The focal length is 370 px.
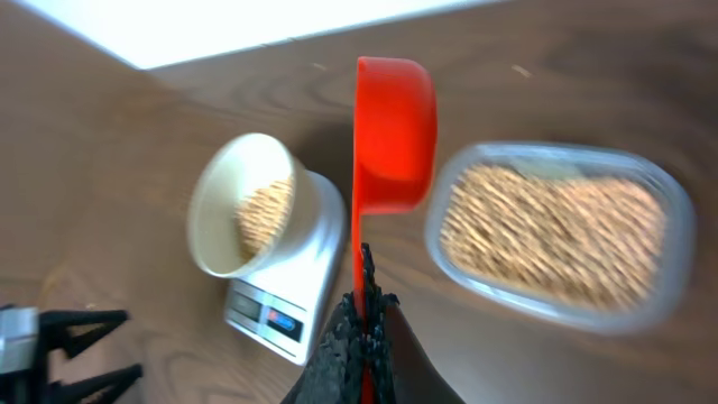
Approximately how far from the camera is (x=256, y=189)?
488 mm

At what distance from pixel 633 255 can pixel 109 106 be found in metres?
1.139

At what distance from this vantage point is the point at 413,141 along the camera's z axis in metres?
0.106

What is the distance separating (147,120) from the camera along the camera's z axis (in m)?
0.881

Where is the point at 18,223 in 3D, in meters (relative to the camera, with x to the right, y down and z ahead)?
(-0.794, 0.056, 0.850)

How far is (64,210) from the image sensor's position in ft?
2.997

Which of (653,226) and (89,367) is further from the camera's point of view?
(89,367)

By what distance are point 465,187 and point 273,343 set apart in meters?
0.295

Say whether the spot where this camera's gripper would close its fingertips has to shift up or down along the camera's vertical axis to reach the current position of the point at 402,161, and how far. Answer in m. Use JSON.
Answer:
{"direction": "up", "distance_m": 0.046}

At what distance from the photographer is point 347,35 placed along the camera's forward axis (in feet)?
1.811

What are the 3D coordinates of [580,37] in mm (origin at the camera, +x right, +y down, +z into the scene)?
(221, -159, 354)

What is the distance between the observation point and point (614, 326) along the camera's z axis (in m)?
0.223

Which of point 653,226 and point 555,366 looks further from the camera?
point 555,366

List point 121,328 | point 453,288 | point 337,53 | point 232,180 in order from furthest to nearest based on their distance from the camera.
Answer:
point 121,328
point 337,53
point 232,180
point 453,288

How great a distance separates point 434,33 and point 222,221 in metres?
0.362

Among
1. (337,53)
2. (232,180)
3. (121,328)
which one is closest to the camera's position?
(232,180)

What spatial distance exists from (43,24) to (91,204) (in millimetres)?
429

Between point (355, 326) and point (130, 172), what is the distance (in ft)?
3.050

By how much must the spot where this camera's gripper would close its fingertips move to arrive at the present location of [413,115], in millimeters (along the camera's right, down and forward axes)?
(17, -60, 12)

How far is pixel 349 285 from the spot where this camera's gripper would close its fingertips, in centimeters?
32.9

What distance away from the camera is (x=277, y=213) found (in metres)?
0.455

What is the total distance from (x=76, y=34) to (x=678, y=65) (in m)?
1.148

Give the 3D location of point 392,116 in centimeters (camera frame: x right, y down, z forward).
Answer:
(1.1, -2.4, 10.5)

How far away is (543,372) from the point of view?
0.955 ft

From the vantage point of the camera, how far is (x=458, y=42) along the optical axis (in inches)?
17.07

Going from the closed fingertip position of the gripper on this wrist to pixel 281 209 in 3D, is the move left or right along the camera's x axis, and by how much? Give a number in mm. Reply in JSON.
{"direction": "left", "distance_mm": 93}
